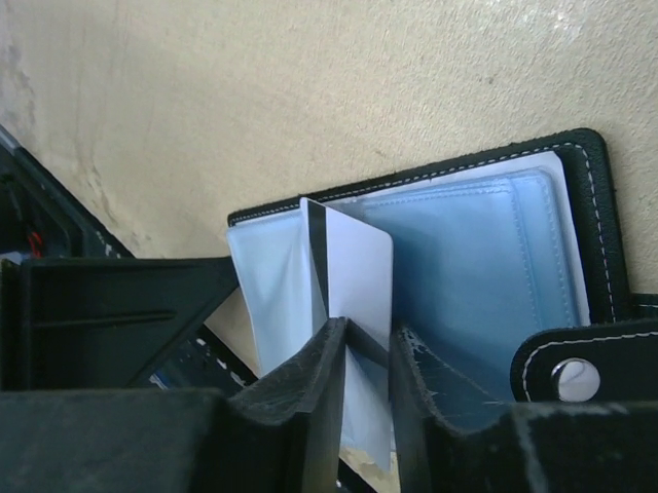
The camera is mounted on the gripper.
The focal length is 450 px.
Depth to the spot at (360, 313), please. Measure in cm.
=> 13.9
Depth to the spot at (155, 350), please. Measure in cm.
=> 19.0
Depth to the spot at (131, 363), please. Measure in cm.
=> 18.5
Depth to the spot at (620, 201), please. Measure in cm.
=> 9.8
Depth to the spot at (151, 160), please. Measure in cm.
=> 25.1
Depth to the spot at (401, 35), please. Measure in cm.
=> 12.7
